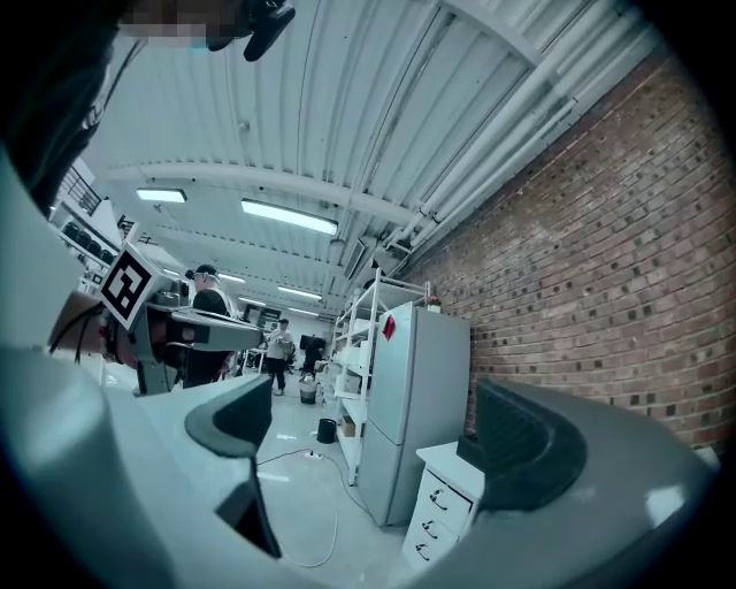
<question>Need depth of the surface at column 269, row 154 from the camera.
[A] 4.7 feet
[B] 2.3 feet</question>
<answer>A</answer>
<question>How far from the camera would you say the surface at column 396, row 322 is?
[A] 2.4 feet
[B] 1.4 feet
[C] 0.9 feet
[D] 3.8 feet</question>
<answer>D</answer>
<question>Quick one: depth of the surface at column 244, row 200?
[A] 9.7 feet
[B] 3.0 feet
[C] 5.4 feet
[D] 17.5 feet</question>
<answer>C</answer>
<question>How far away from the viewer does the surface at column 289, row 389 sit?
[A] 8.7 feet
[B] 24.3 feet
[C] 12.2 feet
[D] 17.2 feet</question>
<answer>C</answer>
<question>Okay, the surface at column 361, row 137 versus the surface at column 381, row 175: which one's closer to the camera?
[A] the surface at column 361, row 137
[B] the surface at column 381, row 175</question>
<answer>A</answer>
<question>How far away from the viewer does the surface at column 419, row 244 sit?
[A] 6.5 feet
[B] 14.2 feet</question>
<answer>A</answer>
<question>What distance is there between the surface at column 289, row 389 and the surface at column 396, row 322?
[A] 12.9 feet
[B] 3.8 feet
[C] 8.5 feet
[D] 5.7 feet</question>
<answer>A</answer>
